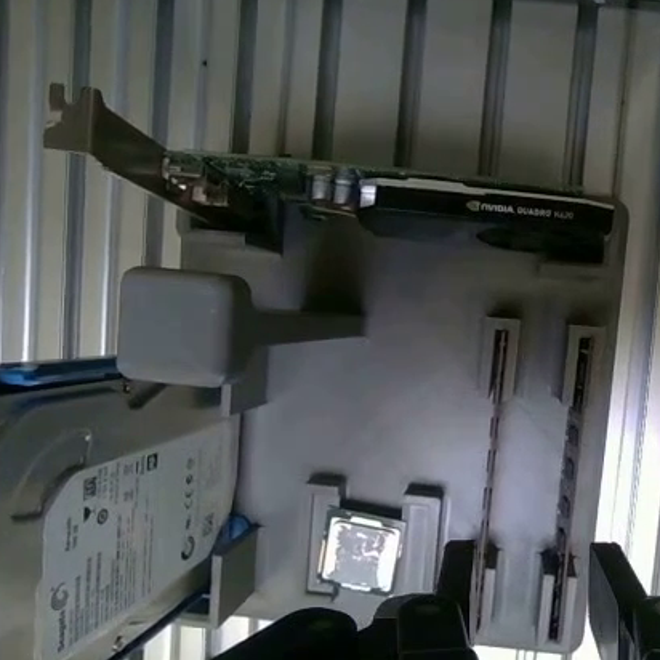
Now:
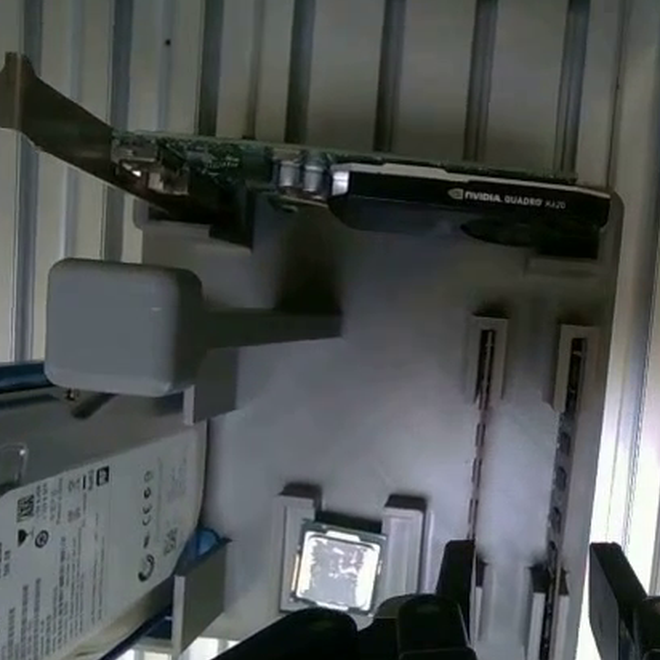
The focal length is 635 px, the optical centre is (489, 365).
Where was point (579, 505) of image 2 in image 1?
[585, 494]
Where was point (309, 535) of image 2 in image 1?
[335, 521]
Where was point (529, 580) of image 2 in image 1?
[539, 564]
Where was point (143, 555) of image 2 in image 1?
[185, 535]
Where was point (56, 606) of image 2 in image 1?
[114, 577]
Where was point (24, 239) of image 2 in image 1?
[72, 246]
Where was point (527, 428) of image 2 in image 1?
[538, 421]
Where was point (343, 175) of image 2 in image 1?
[371, 189]
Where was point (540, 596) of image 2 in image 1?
[550, 578]
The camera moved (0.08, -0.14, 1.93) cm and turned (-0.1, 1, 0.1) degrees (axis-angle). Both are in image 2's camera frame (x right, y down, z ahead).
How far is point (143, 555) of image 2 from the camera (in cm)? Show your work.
Match in image 1: (185, 535)
Lens distortion: small
Without the rotation = (185, 535) rotated by (0.1, -1, -0.1) degrees = (172, 536)
Disparity in x = 172 − 143 = 29 px
Pixels from centre = 172 − 489 = -317 px
Depth = (focal length × move right − pixels from centre × move ahead) ÷ disparity = (635 × 0.08 − (-317) × 1.93) ÷ 29 = (50.8 − (-611.81)) ÷ 29 = 662.61 ÷ 29 = 22.8 cm
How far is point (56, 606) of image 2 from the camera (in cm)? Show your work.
Match in image 1: (114, 577)
Lens distortion: small
Without the rotation = (114, 577) rotated by (0.1, -1, -0.1) degrees = (99, 579)
Disparity in x = 99 − 56 = 43 px
Pixels from centre = 99 − 489 = -390 px
Depth = (focal length × move right − pixels from centre × move ahead) ÷ disparity = (635 × 0.08 − (-390) × 1.93) ÷ 43 = (50.8 − (-752.7)) ÷ 43 = 803.5 ÷ 43 = 18.7 cm
